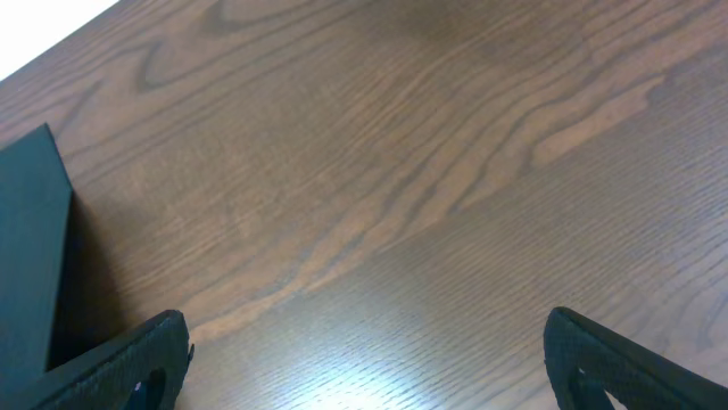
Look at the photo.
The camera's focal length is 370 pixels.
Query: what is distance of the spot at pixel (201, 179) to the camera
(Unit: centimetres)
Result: 34.9
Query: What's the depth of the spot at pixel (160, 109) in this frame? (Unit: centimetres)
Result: 36.0
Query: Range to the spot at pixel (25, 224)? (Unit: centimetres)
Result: 36.1
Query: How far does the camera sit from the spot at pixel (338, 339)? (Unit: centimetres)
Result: 32.0
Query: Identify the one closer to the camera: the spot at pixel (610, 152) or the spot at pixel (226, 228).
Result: spot at pixel (610, 152)
